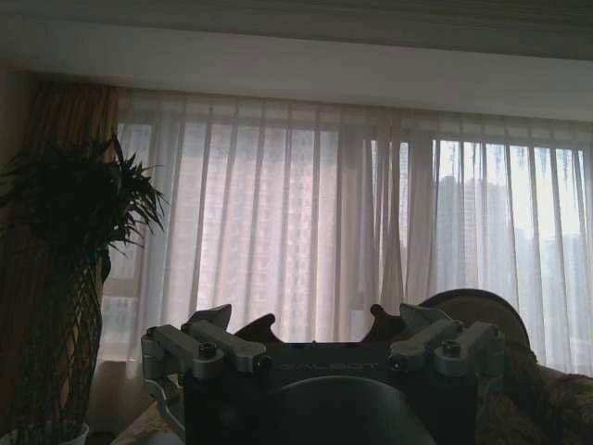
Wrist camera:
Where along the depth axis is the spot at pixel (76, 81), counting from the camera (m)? 2.378 m from the camera.
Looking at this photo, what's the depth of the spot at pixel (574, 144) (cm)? Roughly 272.0 cm.
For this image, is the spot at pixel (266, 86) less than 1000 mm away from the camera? no
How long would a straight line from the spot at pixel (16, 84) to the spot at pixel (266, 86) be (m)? It comes to 1.545 m.
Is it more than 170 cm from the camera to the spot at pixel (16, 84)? yes
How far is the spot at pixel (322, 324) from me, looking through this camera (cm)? Its depth is about 243.3 cm.
